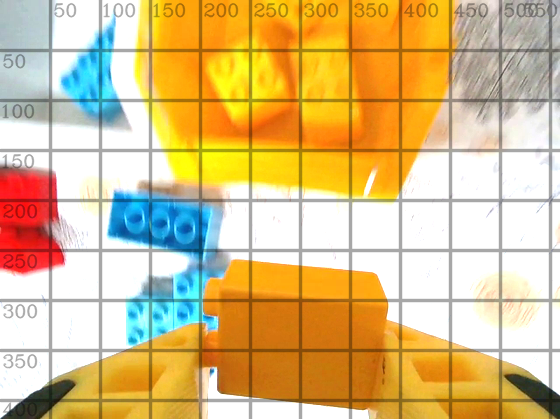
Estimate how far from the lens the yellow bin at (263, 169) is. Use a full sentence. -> The yellow bin at (263, 169) appears at a camera distance of 175 mm.
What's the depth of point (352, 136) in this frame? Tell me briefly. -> The depth at point (352, 136) is 199 mm.
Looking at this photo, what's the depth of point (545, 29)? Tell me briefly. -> Looking through the camera, point (545, 29) is about 191 mm away.
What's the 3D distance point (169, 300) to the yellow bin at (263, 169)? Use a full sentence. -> In the real scene, point (169, 300) and the yellow bin at (263, 169) are separated by 102 mm, point to point.
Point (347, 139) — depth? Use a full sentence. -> From the viewpoint of this photo, point (347, 139) is 201 mm away.
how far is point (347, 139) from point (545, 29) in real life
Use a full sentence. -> A string stretched from point (545, 29) to point (347, 139) would measure 126 mm.
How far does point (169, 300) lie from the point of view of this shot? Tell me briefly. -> Point (169, 300) appears at a camera distance of 207 mm.
